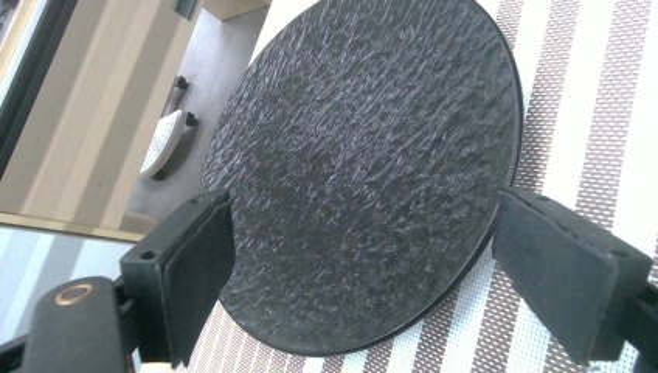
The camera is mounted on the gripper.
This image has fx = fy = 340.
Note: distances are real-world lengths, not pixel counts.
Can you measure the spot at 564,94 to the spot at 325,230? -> 12.4 cm.
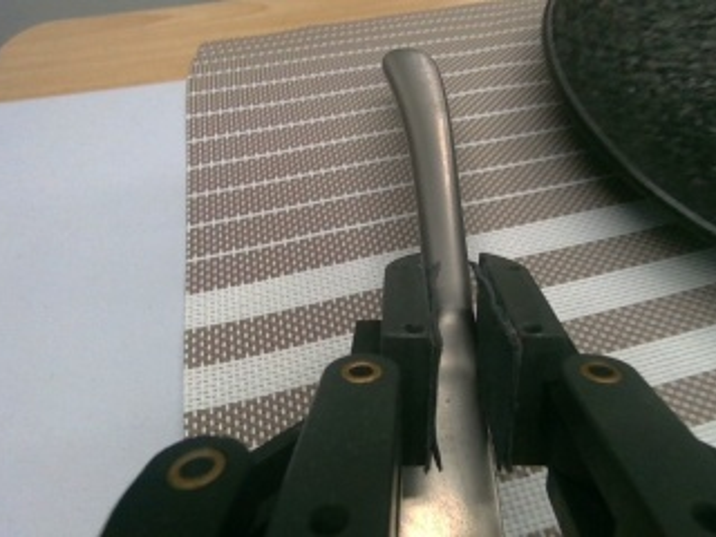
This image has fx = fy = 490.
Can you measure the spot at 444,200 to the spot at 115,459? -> 9.7 cm.
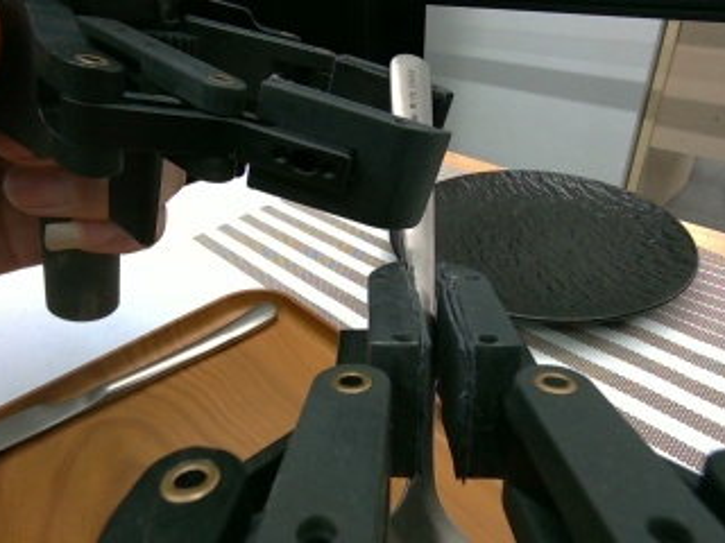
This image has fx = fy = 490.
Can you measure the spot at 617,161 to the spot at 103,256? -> 142.3 cm.
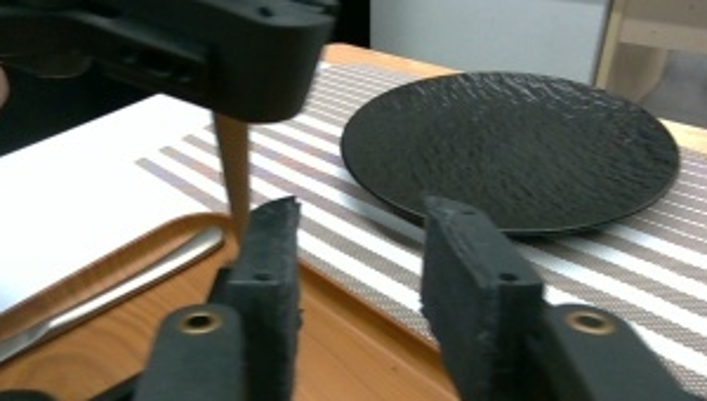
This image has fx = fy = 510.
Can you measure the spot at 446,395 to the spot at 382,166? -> 16.4 cm.
